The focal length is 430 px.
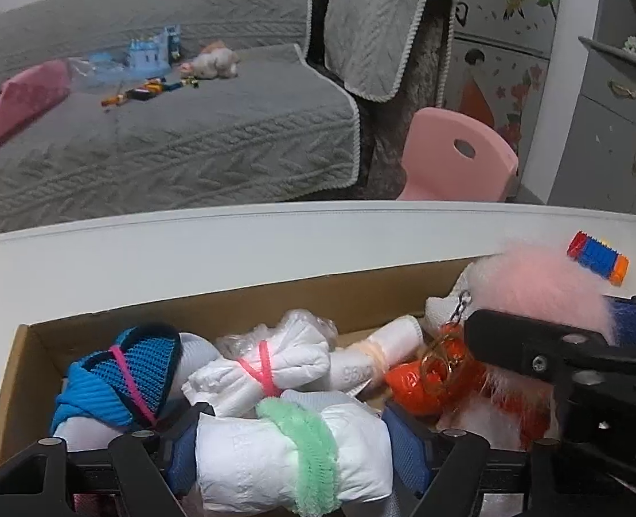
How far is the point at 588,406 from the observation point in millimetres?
81

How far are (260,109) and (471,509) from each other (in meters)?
0.982

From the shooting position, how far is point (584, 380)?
0.084m

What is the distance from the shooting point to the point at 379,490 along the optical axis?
11.1cm

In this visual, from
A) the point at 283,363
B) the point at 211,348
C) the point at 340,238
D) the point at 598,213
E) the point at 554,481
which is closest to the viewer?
the point at 554,481

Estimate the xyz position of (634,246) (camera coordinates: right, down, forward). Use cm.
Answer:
(38.2, -2.9, 41.7)

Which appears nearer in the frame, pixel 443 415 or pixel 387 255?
pixel 443 415

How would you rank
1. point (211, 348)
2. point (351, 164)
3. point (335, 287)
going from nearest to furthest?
1. point (211, 348)
2. point (335, 287)
3. point (351, 164)

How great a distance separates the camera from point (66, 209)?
92.9cm

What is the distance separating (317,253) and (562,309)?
23.4cm

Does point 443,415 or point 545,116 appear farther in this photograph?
point 545,116

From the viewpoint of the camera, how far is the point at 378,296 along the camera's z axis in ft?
0.823

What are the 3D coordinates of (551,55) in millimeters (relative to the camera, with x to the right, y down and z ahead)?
(779, -706, 1176)

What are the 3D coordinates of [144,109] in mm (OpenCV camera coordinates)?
(-408, -369, 936)

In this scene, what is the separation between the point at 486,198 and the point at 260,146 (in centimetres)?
53.2

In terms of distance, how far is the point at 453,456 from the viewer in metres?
0.084

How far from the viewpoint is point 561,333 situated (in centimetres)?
10.8

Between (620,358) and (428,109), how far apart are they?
30.69 inches

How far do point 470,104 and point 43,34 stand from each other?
143.2 cm

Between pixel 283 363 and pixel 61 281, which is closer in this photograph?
pixel 283 363

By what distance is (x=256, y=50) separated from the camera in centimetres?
128.7

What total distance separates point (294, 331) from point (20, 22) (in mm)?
1601

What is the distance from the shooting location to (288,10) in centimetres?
127.9
